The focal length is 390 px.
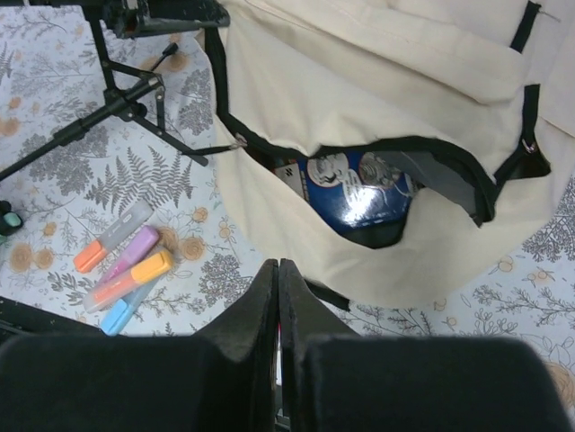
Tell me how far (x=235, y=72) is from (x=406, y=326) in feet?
0.901

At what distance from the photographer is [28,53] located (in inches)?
23.19

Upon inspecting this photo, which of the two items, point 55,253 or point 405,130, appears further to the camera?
point 55,253

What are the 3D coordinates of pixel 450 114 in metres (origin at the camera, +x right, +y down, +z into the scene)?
(0.127, -0.079, 0.304)

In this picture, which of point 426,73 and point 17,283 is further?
point 17,283

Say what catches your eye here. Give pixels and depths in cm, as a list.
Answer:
- blue book [355, 189]: 34.5 cm

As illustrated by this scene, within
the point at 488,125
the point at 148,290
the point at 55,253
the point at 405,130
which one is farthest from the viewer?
the point at 55,253

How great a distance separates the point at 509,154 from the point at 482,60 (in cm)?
7.4

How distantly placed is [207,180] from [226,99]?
163mm

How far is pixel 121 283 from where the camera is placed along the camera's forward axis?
425 millimetres

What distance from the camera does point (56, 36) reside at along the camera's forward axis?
581 millimetres

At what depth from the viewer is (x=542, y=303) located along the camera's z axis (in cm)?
34.4

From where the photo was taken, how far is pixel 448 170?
0.266 metres

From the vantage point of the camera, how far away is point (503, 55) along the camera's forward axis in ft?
0.940

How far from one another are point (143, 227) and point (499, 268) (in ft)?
1.232

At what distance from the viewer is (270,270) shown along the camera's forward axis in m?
0.130

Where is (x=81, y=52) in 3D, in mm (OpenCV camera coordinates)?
(-301, -238, 559)

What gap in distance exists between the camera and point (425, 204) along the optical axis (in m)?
0.347
